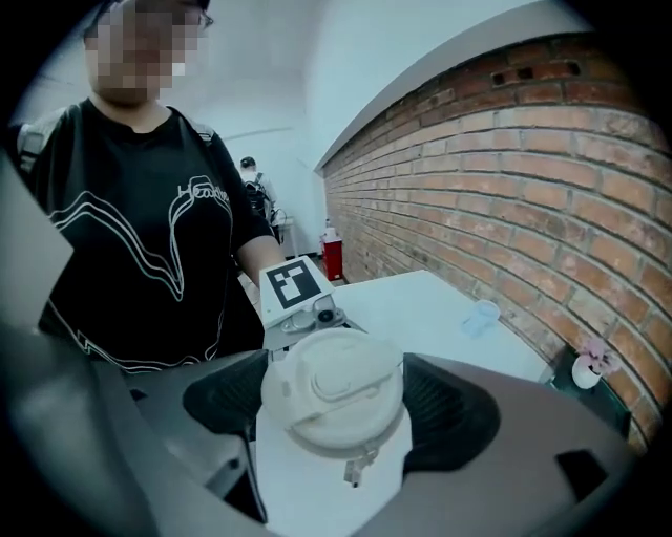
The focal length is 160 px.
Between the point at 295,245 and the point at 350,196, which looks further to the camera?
the point at 295,245

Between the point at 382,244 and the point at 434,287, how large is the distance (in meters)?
0.48

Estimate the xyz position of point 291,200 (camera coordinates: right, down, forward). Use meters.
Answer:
(-0.671, -1.091, 2.190)

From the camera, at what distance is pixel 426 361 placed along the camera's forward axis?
0.217 feet

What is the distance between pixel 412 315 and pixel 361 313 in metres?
0.13

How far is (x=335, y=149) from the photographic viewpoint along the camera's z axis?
1.10m

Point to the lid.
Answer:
(334, 390)

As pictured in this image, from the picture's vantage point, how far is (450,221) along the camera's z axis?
0.42 meters

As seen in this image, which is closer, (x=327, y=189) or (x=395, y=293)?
(x=395, y=293)

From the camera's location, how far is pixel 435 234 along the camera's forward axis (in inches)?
19.76

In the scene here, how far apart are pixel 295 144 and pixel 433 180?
2.25 meters

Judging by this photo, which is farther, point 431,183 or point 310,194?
point 310,194

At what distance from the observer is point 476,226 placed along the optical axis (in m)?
0.34

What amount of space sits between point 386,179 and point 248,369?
2.875 feet

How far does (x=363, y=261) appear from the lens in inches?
48.27

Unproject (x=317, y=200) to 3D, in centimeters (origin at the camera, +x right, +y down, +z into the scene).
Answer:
(-28.1, -109.4, 223.4)

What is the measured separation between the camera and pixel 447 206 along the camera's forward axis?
42.2 centimetres

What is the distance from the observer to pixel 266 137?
1725 mm
